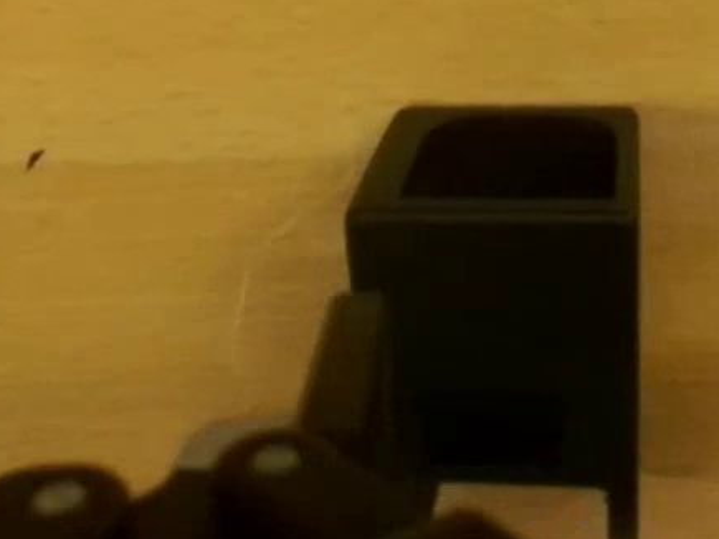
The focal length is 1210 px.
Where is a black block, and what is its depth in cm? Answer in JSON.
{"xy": [493, 202], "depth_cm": 18.3}
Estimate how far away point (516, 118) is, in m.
0.21
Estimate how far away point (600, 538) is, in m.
0.26
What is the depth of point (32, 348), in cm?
25.1
